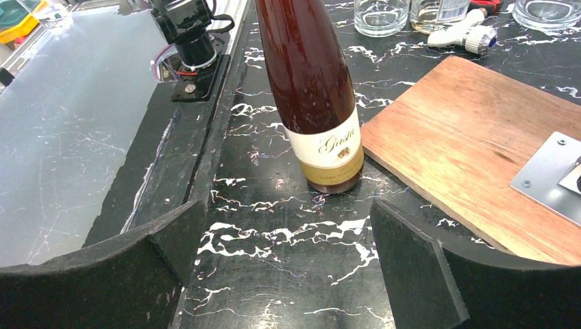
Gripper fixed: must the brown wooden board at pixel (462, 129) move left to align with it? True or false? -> true
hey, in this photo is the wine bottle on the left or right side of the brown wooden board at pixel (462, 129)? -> left
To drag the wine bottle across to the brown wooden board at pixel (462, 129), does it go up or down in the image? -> down
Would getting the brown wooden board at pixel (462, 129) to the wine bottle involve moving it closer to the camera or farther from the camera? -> closer
